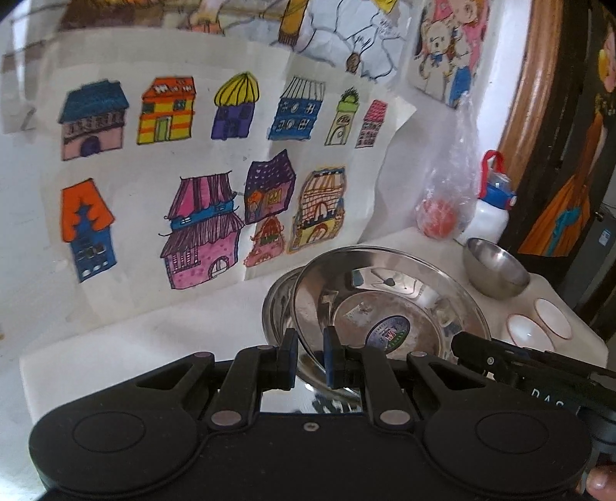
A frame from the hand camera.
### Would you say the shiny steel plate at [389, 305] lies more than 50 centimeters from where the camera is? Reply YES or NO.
NO.

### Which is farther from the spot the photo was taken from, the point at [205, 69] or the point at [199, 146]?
The point at [199, 146].

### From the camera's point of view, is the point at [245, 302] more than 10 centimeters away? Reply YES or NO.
YES.

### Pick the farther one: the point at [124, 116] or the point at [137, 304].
The point at [137, 304].

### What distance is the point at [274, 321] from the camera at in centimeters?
Roughly 20.6 centimeters.

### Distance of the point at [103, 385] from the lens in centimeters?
Roughly 16.2 centimeters.

